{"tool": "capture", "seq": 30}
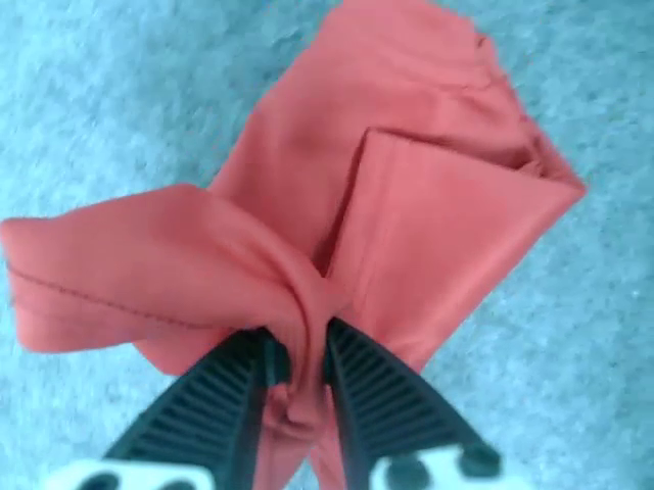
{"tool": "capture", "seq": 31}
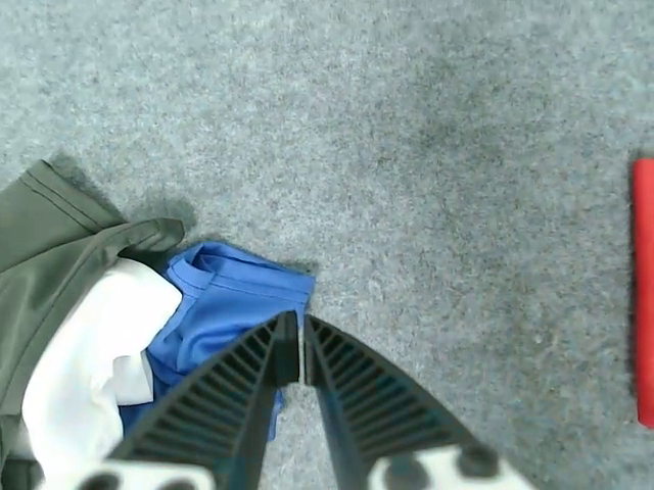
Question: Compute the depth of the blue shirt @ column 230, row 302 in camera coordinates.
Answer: 11.0 inches.

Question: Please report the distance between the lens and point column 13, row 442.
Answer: 9.8 inches.

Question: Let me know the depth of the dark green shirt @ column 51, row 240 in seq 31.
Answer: 11.5 inches.

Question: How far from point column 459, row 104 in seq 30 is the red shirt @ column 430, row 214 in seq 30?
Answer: 1.6 inches.

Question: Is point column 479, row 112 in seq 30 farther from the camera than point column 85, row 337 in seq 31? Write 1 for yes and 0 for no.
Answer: 0

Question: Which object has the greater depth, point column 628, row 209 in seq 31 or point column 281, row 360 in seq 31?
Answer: Point column 628, row 209 in seq 31.

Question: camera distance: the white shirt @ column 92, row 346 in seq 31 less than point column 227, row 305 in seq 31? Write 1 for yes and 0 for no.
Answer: 1

